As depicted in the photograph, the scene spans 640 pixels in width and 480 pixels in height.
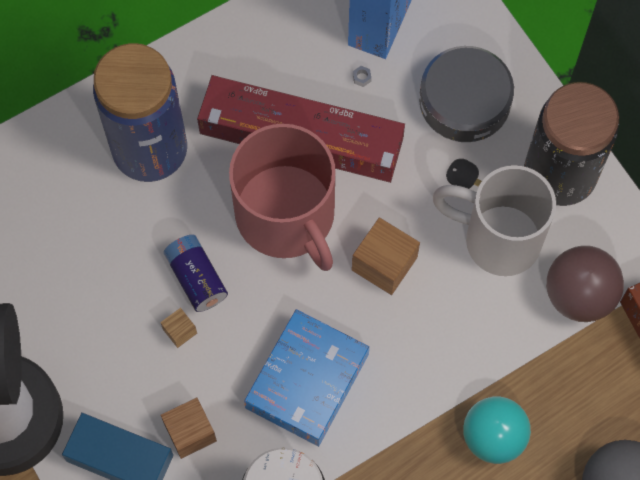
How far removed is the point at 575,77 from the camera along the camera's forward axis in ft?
7.31

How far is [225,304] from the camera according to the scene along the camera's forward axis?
1444mm

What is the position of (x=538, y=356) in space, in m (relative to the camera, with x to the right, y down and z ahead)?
(0.192, 0.102, 1.430)

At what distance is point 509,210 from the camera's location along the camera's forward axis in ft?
4.82

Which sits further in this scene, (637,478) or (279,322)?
(279,322)

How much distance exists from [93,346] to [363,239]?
25.5 centimetres

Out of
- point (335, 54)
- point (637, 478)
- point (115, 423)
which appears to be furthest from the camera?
point (335, 54)

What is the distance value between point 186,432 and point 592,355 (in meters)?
0.36

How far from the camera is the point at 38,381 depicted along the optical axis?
4.543 feet

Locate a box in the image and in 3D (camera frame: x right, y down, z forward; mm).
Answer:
(115,451), at (-172, 178, 1369)

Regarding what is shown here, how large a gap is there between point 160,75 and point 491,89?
314 millimetres

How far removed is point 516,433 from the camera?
1354 millimetres

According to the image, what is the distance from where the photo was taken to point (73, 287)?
1450mm

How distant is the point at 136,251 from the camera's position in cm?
146.1

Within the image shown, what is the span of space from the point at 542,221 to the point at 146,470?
40.6 cm

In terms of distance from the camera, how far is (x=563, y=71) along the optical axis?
2.56 metres

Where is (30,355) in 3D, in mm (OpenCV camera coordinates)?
(-254, 101, 1429)

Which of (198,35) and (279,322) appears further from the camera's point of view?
(198,35)
